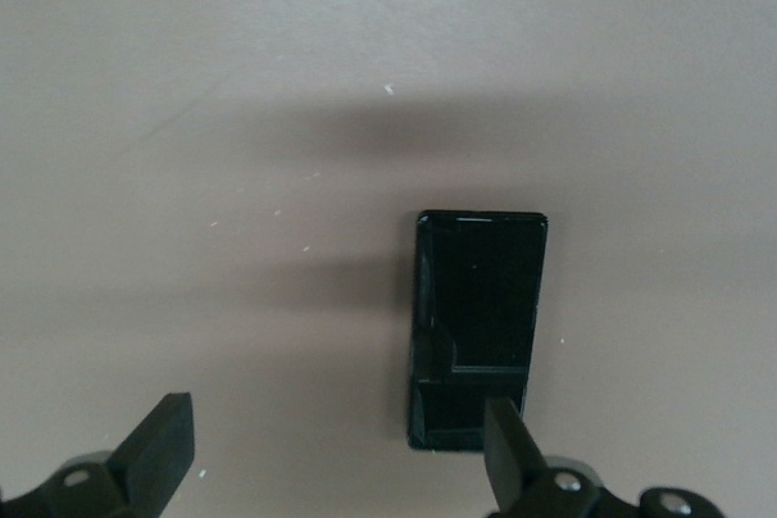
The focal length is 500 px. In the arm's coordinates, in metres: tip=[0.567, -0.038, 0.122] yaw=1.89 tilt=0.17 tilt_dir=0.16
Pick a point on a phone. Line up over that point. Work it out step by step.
Phone: pixel (478, 317)
Going straight down, the gripper lands at: (361, 266)
Error right in the image ≈ 0.067 m
Error up in the image ≈ -0.026 m
Image right, in the arm's axes = (cos(yaw), sin(yaw)) = (cos(1.89), sin(1.89)) = (-0.314, 0.949)
Image up, in the arm's axes = (-sin(yaw), cos(yaw)) = (-0.949, -0.314)
Move = error right × image right + error up × image up = 0.067 × (-0.314, 0.949) + (-0.026) × (-0.949, -0.314) = (0.004, 0.072) m
Goal = tip + move = (0.567, -0.038) + (0.004, 0.072) = (0.571, 0.034) m
Length of the move = √(0.004² + 0.072²) = 0.072 m
Lined up already (within 0.02 m)? 0.072 ≥ 0.02, so no
